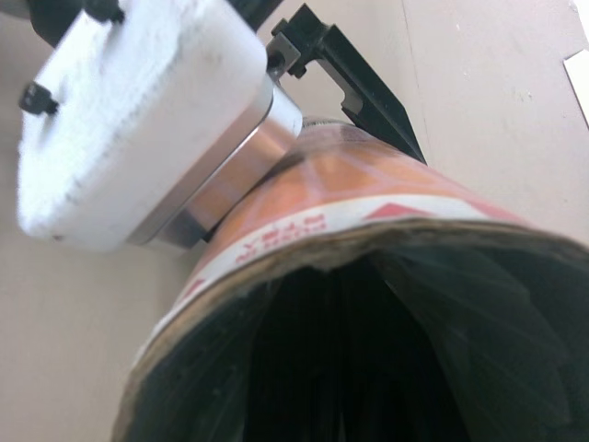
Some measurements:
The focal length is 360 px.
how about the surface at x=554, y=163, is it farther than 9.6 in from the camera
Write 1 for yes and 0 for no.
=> 1
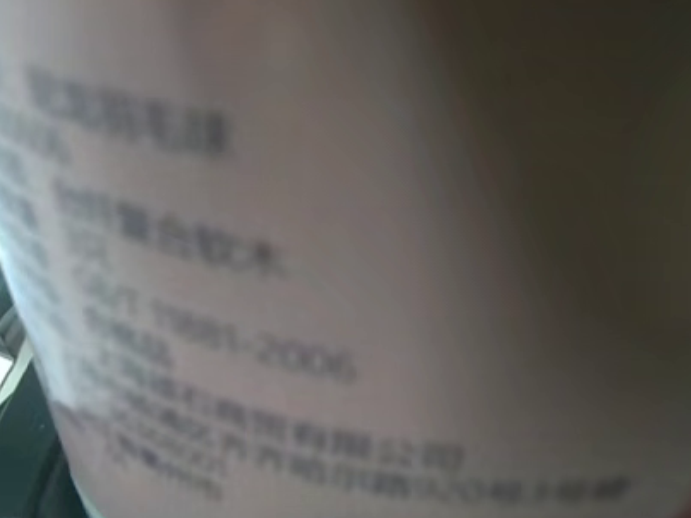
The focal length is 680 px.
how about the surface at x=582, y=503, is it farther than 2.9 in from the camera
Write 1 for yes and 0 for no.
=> 0
